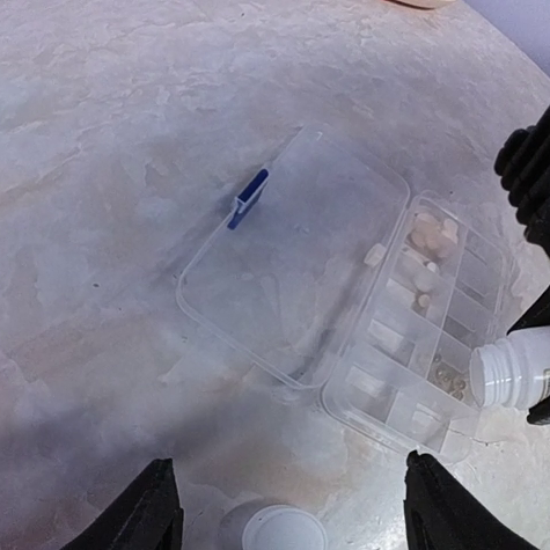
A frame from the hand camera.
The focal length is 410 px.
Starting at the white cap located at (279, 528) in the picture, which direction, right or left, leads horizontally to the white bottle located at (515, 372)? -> Right
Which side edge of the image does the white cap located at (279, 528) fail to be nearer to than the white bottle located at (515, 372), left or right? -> Right
